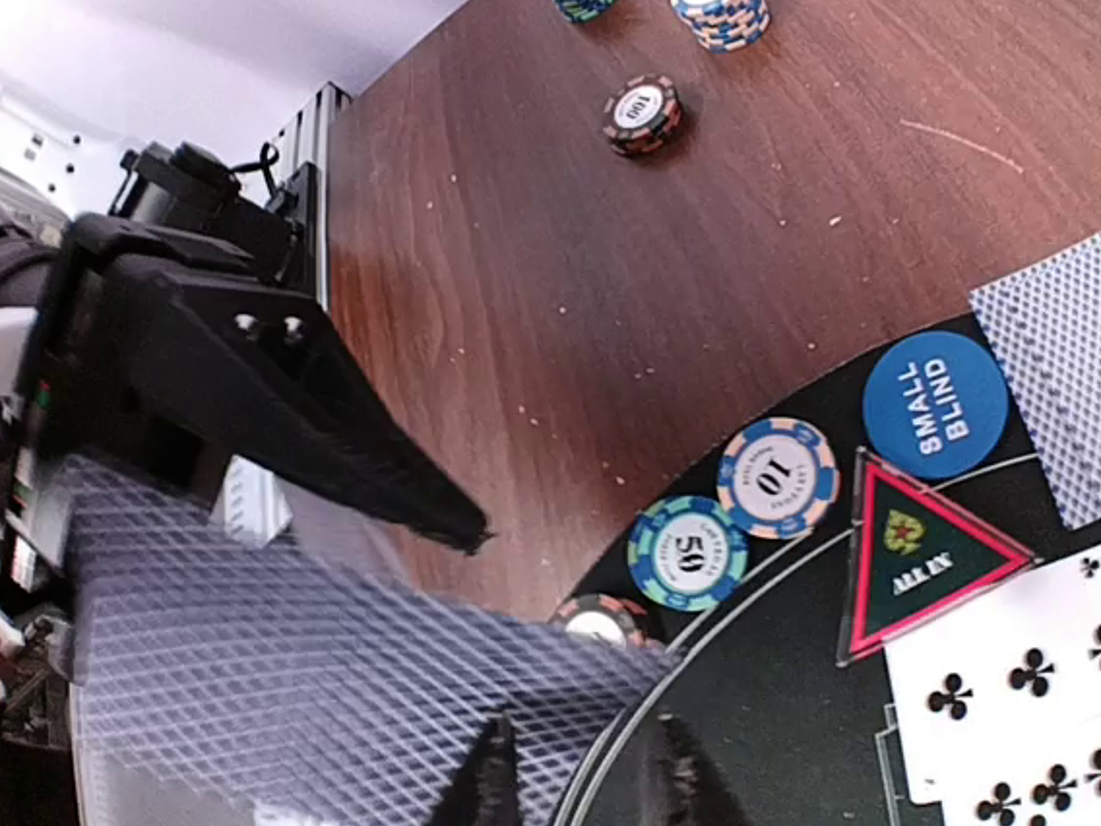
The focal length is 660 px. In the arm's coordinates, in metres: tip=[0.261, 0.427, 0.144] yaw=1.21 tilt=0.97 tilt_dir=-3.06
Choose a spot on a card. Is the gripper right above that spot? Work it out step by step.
Card: at (1061, 642)
Spot straight below the gripper: (792, 698)
Gap right in the picture ≈ 0.086 m
Gap up in the picture ≈ 0.005 m
Picture right, in the arm's axes = (cos(yaw), sin(yaw)) = (cos(1.21), sin(1.21)) = (0.353, 0.936)
Picture up, in the arm's axes = (-sin(yaw), cos(yaw)) = (-0.936, 0.353)
Move = gap right * picture right + gap up * picture up = 0.086 * (0.353, 0.936) + 0.005 * (-0.936, 0.353) = (0.026, 0.082) m
Goal = tip + move = (0.261, 0.427) + (0.026, 0.082) = (0.287, 0.509) m
Length of the move = sqrt(0.026^2 + 0.082^2) = 0.086 m
Lined up (within 0.02 m)? 0.086 >= 0.02, so no
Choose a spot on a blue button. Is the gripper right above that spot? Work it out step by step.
Blue button: at (937, 390)
Spot straight below the gripper: (792, 698)
Gap right in the picture ≈ 0.061 m
Gap up in the picture ≈ 0.089 m
Picture right, in the arm's axes = (cos(yaw), sin(yaw)) = (cos(1.21), sin(1.21)) = (0.353, 0.936)
Picture up, in the arm's axes = (-sin(yaw), cos(yaw)) = (-0.936, 0.353)
Move = gap right * picture right + gap up * picture up = 0.061 * (0.353, 0.936) + 0.089 * (-0.936, 0.353) = (-0.062, 0.089) m
Goal = tip + move = (0.261, 0.427) + (-0.062, 0.089) = (0.199, 0.516) m
Length of the move = sqrt((-0.062)^2 + 0.089^2) = 0.108 m
Lined up (within 0.02 m)? 0.108 >= 0.02, so no
